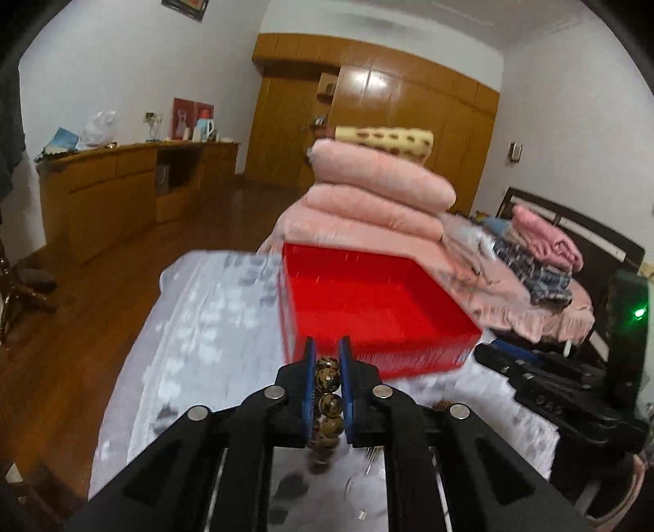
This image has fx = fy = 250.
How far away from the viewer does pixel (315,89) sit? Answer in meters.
roughly 2.962 m
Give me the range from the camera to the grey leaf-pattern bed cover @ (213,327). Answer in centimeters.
roughly 28.2 cm
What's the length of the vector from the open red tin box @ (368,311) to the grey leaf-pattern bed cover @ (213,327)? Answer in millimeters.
roughly 233 mm
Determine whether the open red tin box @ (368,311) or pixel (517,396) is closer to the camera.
pixel (517,396)
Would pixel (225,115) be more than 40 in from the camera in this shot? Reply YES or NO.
YES
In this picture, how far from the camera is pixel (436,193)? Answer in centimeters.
roughly 93.8 cm
